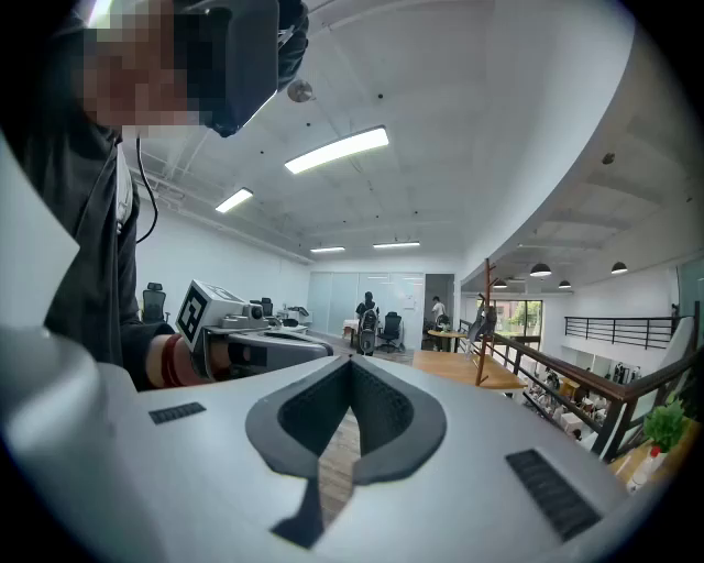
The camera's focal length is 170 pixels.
Could you figure out which of the spot at pixel (300, 136) and the spot at pixel (285, 310) is farther away?
(A) the spot at pixel (285, 310)
(B) the spot at pixel (300, 136)
(A) the spot at pixel (285, 310)
Length of the straight line joining the spot at pixel (300, 136) and the spot at pixel (457, 180)?
(A) 6.2 feet
(B) 9.3 feet
(B) 9.3 feet
Estimate how far from the lens the spot at pixel (455, 232) is.
(A) 14.6 feet
(B) 10.0 feet
(A) 14.6 feet
How much distance lies between the spot at pixel (492, 277) and the spot at pixel (317, 278), point to point?
(A) 21.6 feet
(B) 47.2 feet
(C) 9.9 feet
(D) 4.5 feet
(A) 21.6 feet
Tell me the distance between the camera and the spot at pixel (304, 174).
(A) 18.6 feet
(B) 4.7 feet
(C) 37.0 feet
(D) 9.4 feet
(D) 9.4 feet
Check whether the spot at pixel (457, 180) lies at a greater depth than the spot at pixel (492, 277).
(A) No
(B) Yes
(A) No
